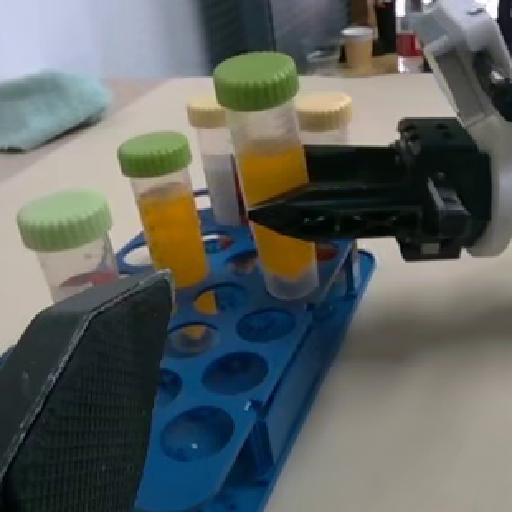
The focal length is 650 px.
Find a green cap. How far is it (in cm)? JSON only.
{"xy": [251, 81], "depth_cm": 26.2}
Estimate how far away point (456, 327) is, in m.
0.36
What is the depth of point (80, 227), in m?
0.25
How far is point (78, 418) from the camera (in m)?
0.07
